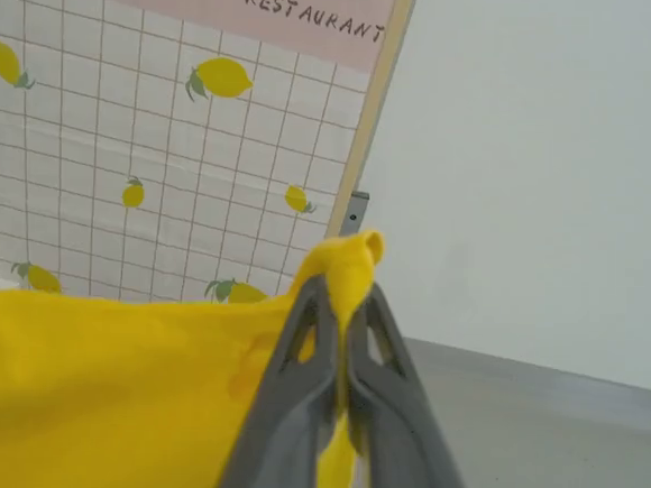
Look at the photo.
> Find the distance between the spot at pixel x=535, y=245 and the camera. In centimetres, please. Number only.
104
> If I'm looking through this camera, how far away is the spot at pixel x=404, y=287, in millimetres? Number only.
1091
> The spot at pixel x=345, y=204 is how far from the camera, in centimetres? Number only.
80
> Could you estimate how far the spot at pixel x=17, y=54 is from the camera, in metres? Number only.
0.72
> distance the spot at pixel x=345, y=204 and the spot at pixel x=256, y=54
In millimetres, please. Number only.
240
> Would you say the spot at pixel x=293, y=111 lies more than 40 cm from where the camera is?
yes
